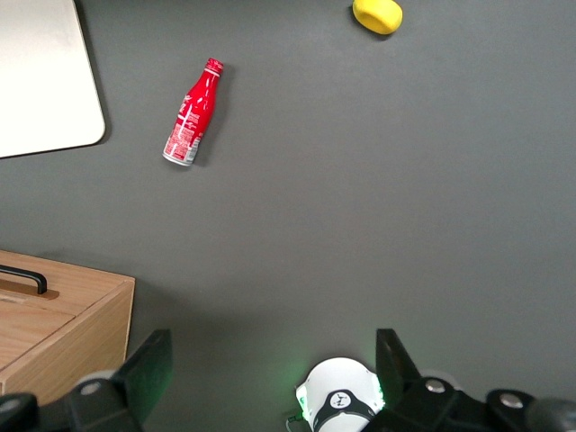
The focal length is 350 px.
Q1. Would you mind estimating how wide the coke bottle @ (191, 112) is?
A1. Approximately 53 mm.

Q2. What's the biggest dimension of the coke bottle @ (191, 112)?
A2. Approximately 190 mm.

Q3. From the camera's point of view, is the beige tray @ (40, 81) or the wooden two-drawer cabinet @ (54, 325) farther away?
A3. The beige tray.

